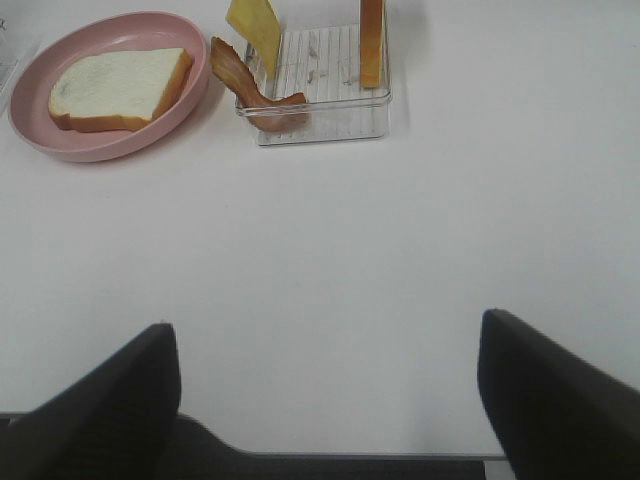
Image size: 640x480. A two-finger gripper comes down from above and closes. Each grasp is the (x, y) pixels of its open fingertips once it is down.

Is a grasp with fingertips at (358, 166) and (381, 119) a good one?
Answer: No

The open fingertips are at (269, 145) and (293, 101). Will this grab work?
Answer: Yes

